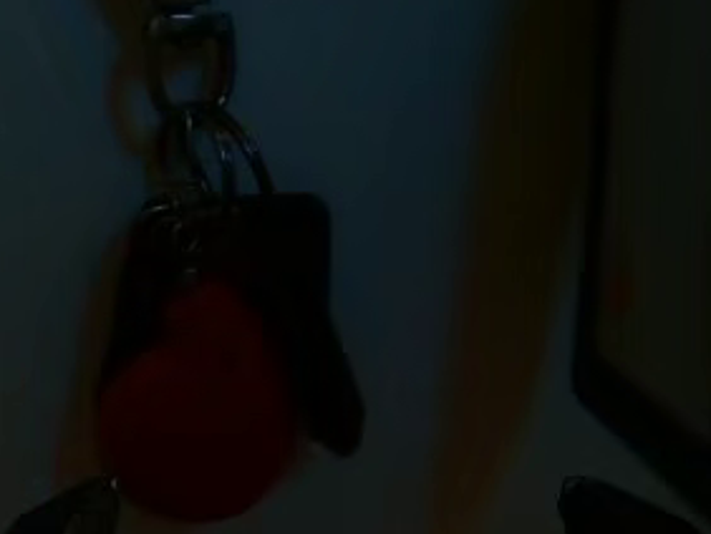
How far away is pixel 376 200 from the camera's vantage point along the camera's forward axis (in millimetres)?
160

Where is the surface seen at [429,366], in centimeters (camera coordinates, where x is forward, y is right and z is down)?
(16.6, 1.2, 1.6)

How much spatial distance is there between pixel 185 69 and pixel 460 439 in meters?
0.074

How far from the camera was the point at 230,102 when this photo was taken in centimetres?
15.3

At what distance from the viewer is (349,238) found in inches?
6.30

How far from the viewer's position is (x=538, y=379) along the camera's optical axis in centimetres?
17.0

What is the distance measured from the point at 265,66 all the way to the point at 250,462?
0.194 ft

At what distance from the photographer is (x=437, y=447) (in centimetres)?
16.9

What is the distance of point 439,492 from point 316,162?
2.34 inches

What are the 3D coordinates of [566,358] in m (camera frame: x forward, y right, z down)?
(0.169, 0.034, 0.015)

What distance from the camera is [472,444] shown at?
0.558 ft

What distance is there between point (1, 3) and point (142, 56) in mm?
21

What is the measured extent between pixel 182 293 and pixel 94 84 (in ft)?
0.109

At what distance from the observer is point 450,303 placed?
165mm

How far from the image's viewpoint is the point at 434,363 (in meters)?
0.166

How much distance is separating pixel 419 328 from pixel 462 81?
38 mm

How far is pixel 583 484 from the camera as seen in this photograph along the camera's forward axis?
0.109 metres

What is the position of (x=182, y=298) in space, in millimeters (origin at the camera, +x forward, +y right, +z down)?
(149, -25, 5)
